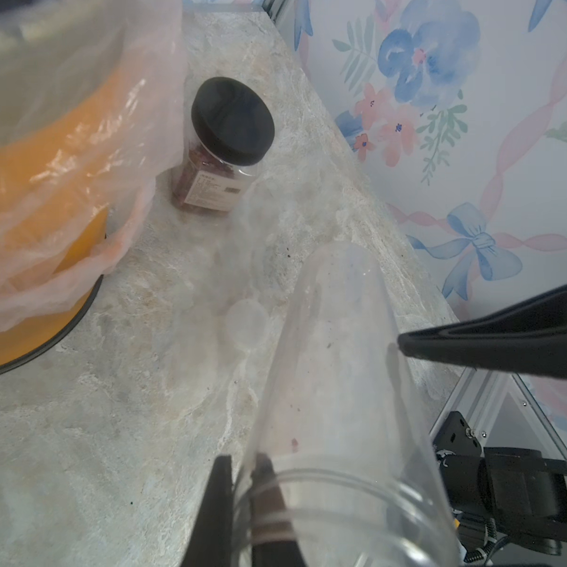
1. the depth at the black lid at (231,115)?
Around 30.6 centimeters
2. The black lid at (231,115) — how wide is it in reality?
Around 8.2 centimeters
